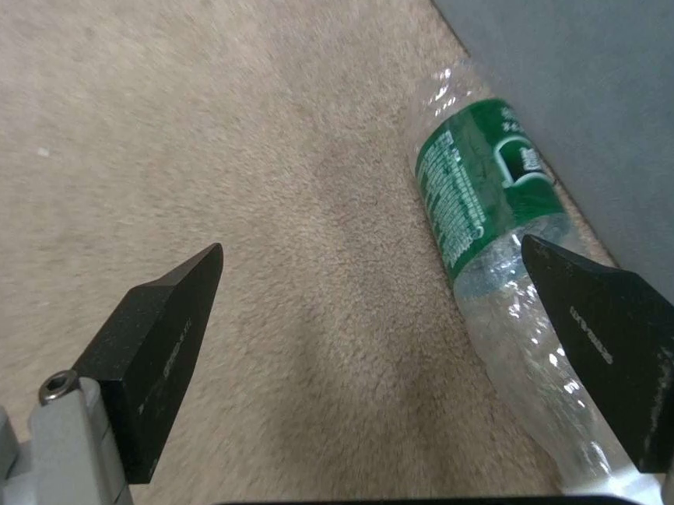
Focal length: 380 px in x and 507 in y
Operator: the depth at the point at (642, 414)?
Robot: 3.3 inches
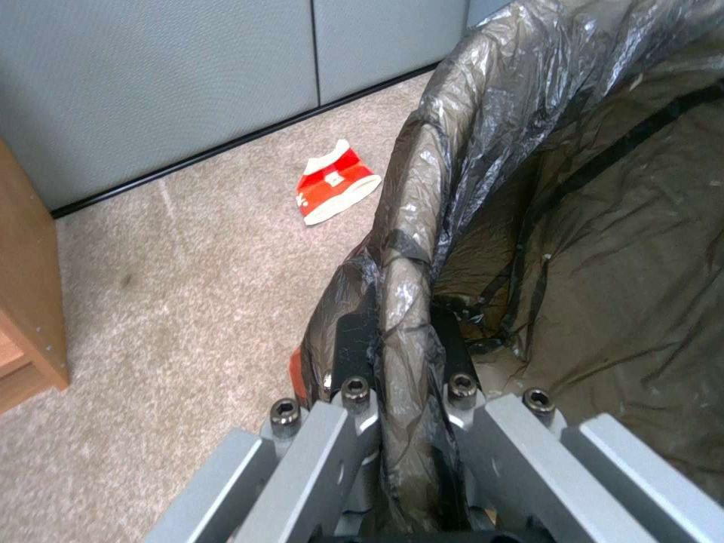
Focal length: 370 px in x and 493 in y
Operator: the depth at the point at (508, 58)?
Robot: 5.2 inches
